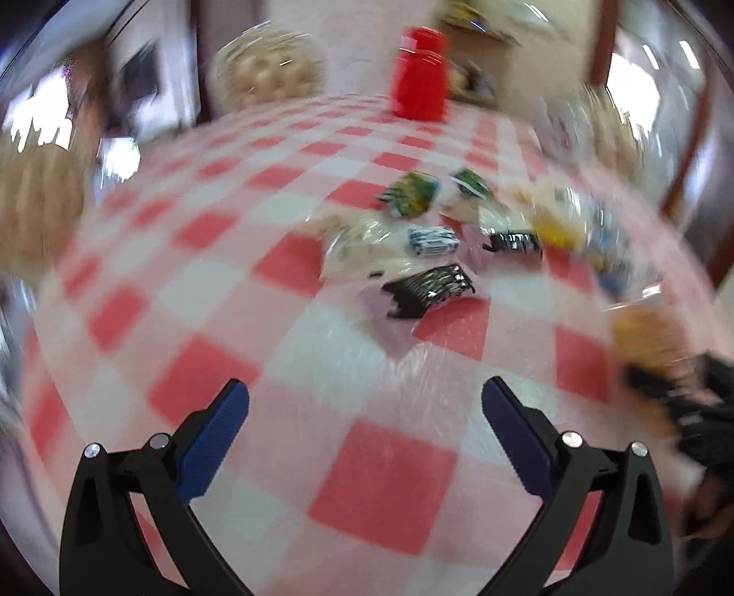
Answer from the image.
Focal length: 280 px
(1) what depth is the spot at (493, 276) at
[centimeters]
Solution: 21
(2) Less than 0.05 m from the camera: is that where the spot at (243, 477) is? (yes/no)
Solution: No.
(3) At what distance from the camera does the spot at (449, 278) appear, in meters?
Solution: 0.17
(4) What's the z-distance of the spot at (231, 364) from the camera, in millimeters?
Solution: 145
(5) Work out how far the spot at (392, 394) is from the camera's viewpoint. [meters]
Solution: 0.14
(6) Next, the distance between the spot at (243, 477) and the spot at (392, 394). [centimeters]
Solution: 9
